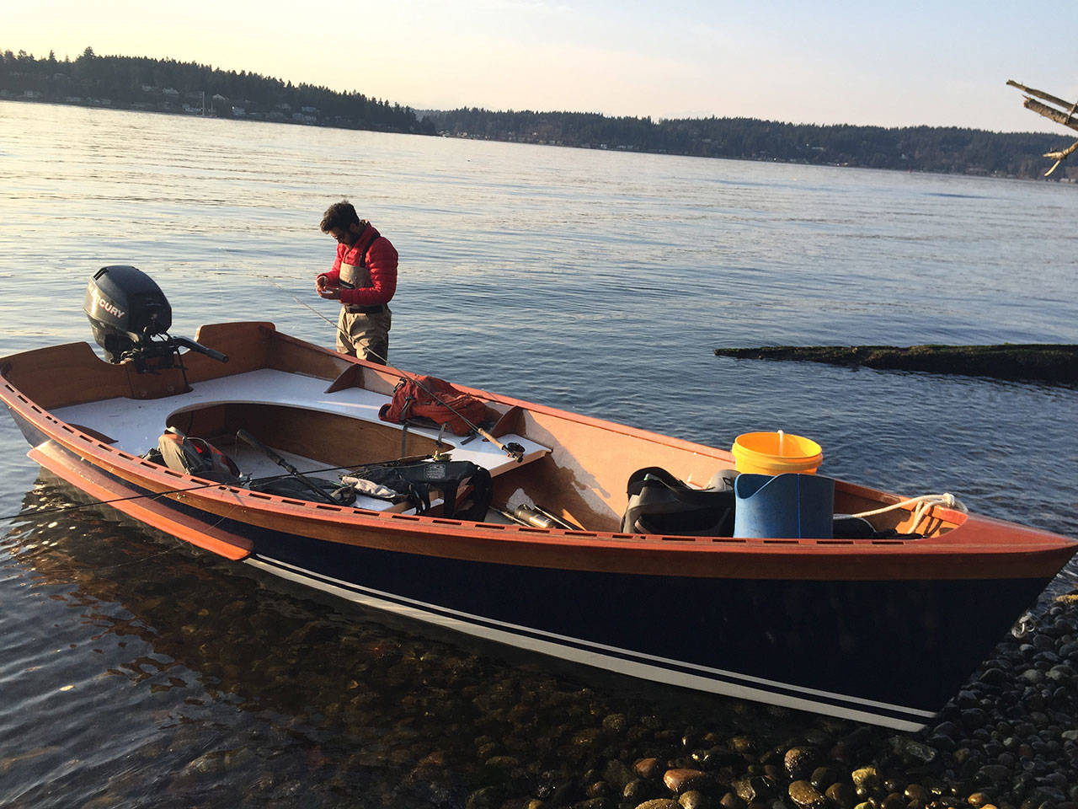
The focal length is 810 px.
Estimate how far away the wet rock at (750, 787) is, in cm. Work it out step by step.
Edges: (732, 789), (774, 789)
Actual size ≈ 26.3 cm
Size in pixels = 774 − 732 = 42 px
Distance = focal length × actual size ÷ size in pixels = 810 × 26.3 ÷ 42 = 507.2 cm
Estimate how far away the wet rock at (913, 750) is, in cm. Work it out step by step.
Edges: (889, 740), (934, 758)
Actual size ≈ 31.9 cm
Size in pixels = √((934 − 889)² + (758 − 740)²) = 48 px
Distance = focal length × actual size ÷ size in pixels = 810 × 31.9 ÷ 48 = 538.3 cm
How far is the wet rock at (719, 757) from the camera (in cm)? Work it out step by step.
Edges: (695, 761), (738, 753)
Actual size ≈ 29.0 cm
Size in pixels = √((738 − 695)² + (761 − 753)²) = 44 px
Distance = focal length × actual size ÷ size in pixels = 810 × 29.0 ÷ 44 = 533.9 cm
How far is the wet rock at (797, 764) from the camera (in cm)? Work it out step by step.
Edges: (799, 746), (799, 778)
Actual size ≈ 20.9 cm
Size in pixels = 778 − 746 = 32 px
Distance = focal length × actual size ÷ size in pixels = 810 × 20.9 ÷ 32 = 529.0 cm
